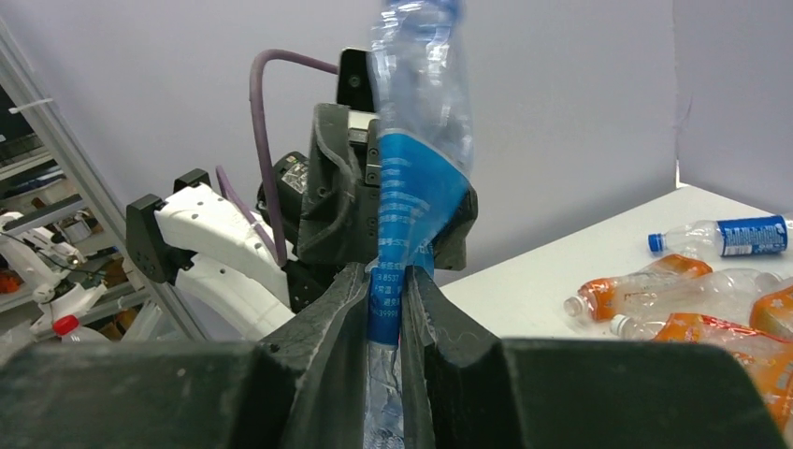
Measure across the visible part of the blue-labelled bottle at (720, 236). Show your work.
Real size ≈ 5.4 cm
Edge pixels: (719, 221), (722, 255)
Size in the image = √((722 − 719)² + (255 − 221)²) = 34 px
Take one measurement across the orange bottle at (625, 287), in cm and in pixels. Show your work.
Real size ≈ 20.2 cm
Edge pixels: (568, 315), (689, 258)
Size in the image = √((689 − 568)² + (315 − 258)²) = 134 px
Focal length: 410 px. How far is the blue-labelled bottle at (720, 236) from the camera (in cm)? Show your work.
Distance from the camera = focal length × real size / size in the image = 410 × 5.4 / 34 = 65.1 cm
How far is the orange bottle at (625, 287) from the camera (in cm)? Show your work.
Distance from the camera = focal length × real size / size in the image = 410 × 20.2 / 134 = 61.8 cm
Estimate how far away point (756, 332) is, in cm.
45.4
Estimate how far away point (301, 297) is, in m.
0.37
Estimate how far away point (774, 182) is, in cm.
67.4
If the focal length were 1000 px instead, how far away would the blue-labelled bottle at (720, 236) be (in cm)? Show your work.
Distance from the camera = focal length × real size / size in the image = 1000 × 5.4 / 34 = 158.8 cm
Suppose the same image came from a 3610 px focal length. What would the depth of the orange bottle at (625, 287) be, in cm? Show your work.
Distance from the camera = focal length × real size / size in the image = 3610 × 20.2 / 134 = 544.2 cm
